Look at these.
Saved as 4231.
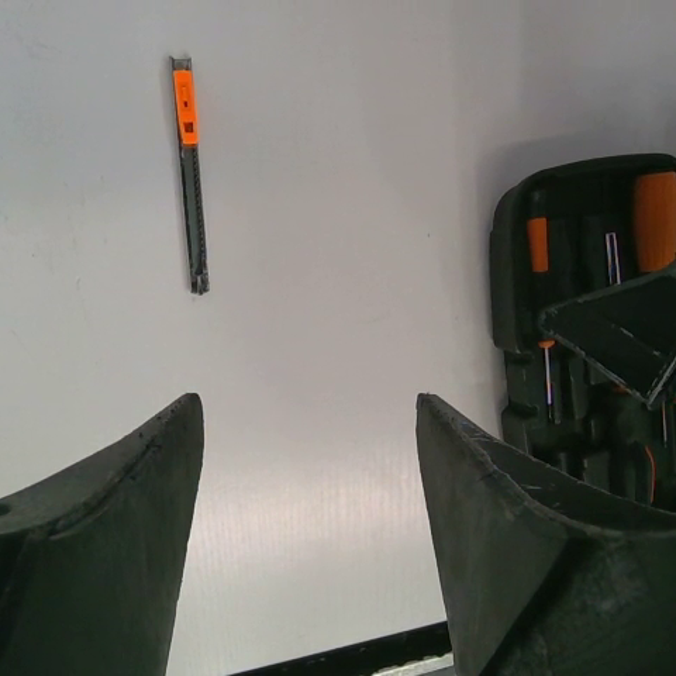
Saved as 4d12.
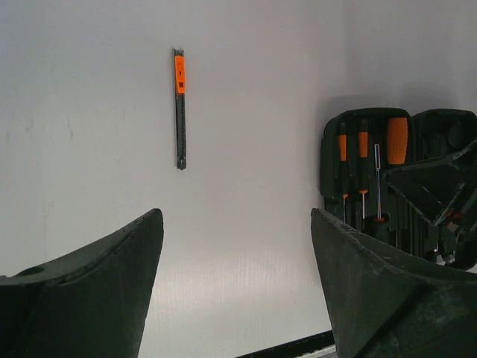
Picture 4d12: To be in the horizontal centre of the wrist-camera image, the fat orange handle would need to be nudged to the left.
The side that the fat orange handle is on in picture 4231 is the right.
